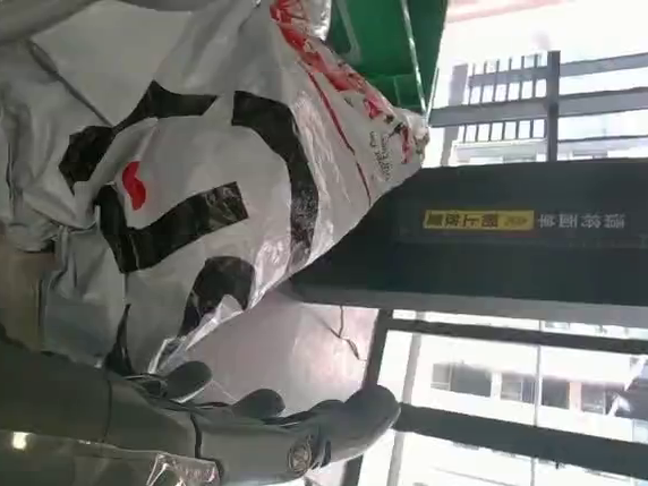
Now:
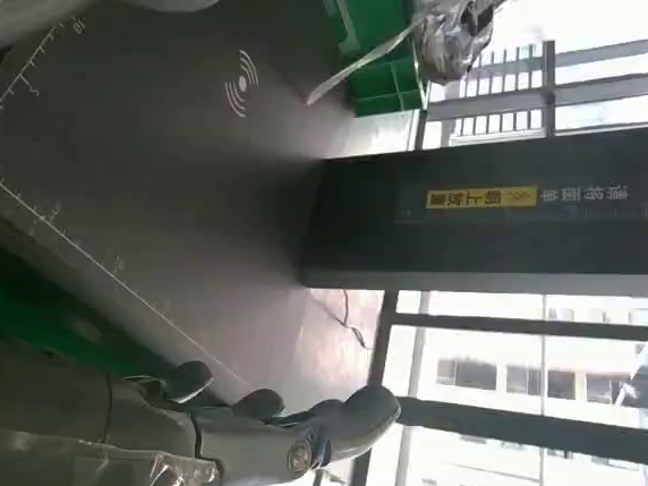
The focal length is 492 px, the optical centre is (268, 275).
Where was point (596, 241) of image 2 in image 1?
[593, 270]
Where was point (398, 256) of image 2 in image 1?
[395, 276]
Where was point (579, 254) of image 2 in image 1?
[575, 282]
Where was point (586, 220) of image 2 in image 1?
[583, 248]
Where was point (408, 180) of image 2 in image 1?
[406, 197]
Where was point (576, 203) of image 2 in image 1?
[573, 230]
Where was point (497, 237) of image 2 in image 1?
[495, 261]
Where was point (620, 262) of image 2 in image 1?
[615, 292]
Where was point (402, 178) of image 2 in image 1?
[400, 195]
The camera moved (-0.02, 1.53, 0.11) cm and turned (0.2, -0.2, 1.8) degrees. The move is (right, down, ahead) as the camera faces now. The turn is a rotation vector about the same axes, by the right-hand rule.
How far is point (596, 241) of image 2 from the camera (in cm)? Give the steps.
Same point in image 1: (593, 270)
Lens distortion: small
Without the rotation = (593, 270) rotated by (-0.2, 0.2, -1.8) degrees = (595, 261)
Parallax in y = 261 − 241 = 20 px
Pixels from centre = 261 − 275 = -14 px
Depth = (focal length × move down − pixels from centre × move ahead) / parallax = (492 × 1.53 − (-14) × 0.11) / 20 = (752.76 − (-1.54)) / 20 = 754.3 / 20 = 37.7 cm
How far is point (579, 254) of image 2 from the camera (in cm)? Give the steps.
Same point in image 1: (575, 282)
Lens distortion: small
Without the rotation = (575, 282) rotated by (-0.2, 0.2, -1.8) degrees = (577, 274)
Parallax in y = 274 − 254 = 20 px
Pixels from centre = 274 − 275 = -1 px
Depth = (focal length × move down − pixels from centre × move ahead) / parallax = (492 × 1.53 − (-1) × 0.11) / 20 = (752.76 − (-0.11)) / 20 = 752.87 / 20 = 37.6 cm
